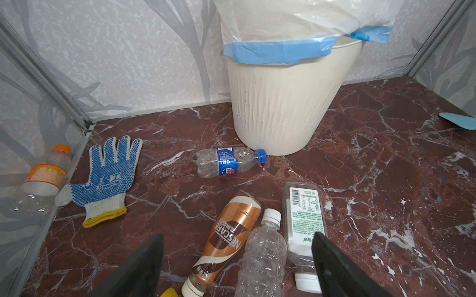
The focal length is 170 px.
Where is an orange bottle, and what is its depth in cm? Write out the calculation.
Location: (238, 217)
Edge pixels: (207, 240), (234, 255)
Size in pixels = √((234 − 207)² + (255 − 240)²) = 31 px
True size ≈ 4.6 cm
Depth = focal length × true size / size in pixels = 170 × 4.6 / 31 = 25.2 cm
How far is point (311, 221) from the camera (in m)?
0.284
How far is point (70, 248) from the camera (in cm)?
29.9
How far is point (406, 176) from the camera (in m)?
0.380
